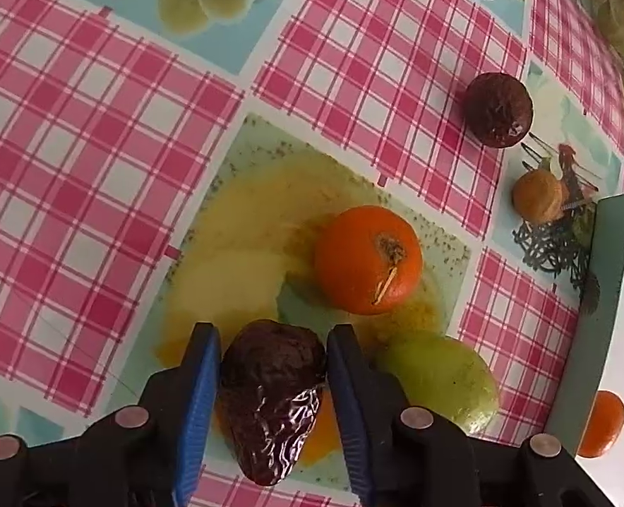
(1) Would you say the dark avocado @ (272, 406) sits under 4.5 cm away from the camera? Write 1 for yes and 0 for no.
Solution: 0
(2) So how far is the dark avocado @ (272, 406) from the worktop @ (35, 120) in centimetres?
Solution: 11.5 cm
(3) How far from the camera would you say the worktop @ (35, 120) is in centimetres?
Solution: 11.5 cm
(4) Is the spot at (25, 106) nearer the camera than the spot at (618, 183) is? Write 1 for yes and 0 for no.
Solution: 1
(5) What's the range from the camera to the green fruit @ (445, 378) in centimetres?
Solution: 13.5 cm
